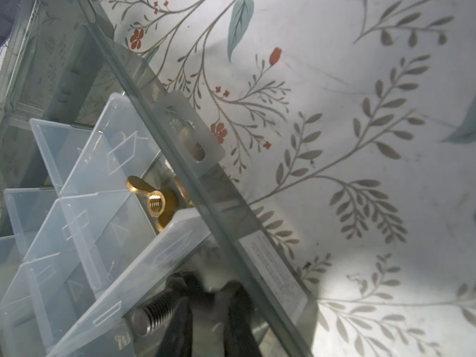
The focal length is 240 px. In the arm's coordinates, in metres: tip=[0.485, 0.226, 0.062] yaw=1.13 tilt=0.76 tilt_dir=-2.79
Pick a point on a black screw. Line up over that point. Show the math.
Black screw: at (152, 316)
Where the gripper would land: (258, 275)
Gap right in the picture ≈ -0.046 m
Gap up in the picture ≈ -0.020 m
Picture right, in the arm's axes = (cos(yaw), sin(yaw)) = (cos(1.13), sin(1.13)) = (0.427, 0.904)
Picture up, in the arm's axes = (-sin(yaw), cos(yaw)) = (-0.904, 0.427)
Move = gap right × picture right + gap up × picture up = -0.046 × (0.427, 0.904) + (-0.020) × (-0.904, 0.427) = (-0.002, -0.050) m
Target = tip + move = (0.485, 0.226) + (-0.002, -0.050) = (0.483, 0.176) m
Length of the move = √((-0.002)² + (-0.050)²) = 0.050 m
Lined up already (within 0.02 m)? 0.050 ≥ 0.02, so no
